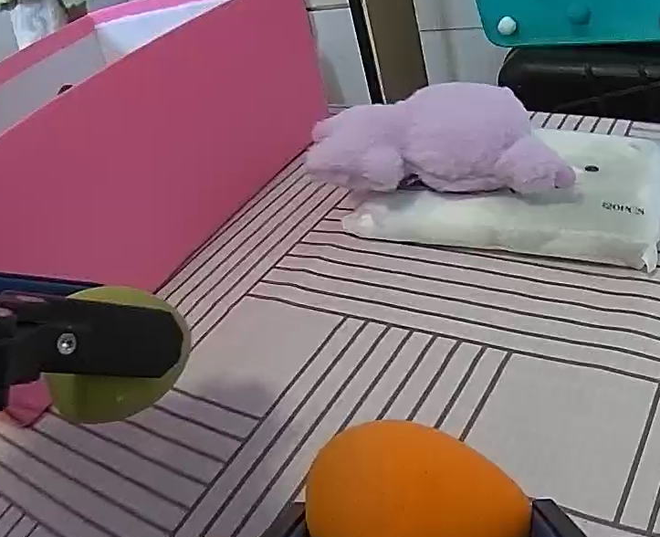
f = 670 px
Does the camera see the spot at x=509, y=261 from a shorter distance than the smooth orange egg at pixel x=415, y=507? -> No.
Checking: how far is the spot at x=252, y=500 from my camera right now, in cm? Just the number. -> 20.7
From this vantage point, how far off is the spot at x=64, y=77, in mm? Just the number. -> 482
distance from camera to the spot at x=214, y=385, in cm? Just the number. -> 25.9
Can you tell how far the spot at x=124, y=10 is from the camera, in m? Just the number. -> 0.472
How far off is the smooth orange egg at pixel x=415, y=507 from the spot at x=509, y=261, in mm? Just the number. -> 173
